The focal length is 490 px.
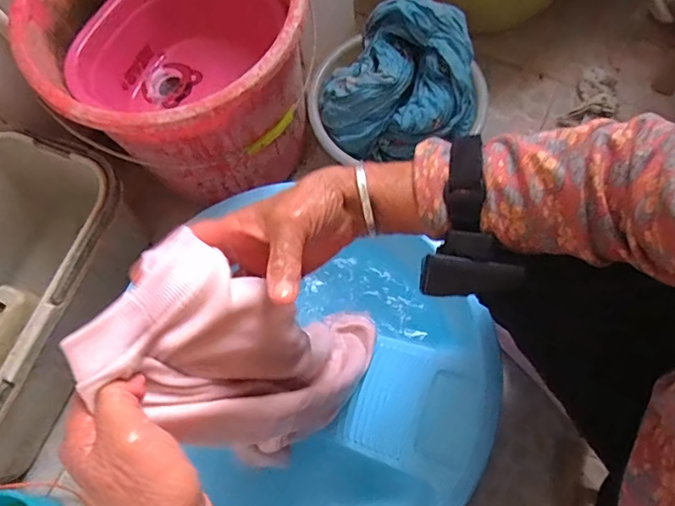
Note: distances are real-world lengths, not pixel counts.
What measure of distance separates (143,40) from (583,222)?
708mm

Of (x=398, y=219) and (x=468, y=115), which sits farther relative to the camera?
(x=468, y=115)

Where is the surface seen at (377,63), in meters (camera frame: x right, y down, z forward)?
(0.064, -0.303, 0.781)

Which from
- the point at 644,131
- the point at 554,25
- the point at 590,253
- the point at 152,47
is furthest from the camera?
the point at 554,25

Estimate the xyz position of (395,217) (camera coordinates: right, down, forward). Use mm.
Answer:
(43, -26, 362)

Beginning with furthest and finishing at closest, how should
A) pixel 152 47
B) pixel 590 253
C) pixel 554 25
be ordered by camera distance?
pixel 554 25
pixel 152 47
pixel 590 253

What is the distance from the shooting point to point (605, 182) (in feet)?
0.99

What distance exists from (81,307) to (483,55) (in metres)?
0.88

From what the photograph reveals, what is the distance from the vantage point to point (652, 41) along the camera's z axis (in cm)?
94.5

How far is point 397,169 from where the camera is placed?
357 mm

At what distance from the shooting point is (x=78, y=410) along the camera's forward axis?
27.7 cm

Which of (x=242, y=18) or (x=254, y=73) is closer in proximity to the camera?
(x=254, y=73)

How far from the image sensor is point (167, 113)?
0.55 metres

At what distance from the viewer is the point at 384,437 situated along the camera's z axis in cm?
62.0

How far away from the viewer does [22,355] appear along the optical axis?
0.62 meters

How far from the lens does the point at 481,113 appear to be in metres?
0.81

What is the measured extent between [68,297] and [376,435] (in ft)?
1.44

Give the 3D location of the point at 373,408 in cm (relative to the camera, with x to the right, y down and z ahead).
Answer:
(4.7, 20.4, 64.2)

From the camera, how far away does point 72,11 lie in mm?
699

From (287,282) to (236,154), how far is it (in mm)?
417

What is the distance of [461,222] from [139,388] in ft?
0.77

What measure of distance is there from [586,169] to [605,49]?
808 millimetres

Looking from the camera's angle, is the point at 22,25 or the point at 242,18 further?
the point at 242,18
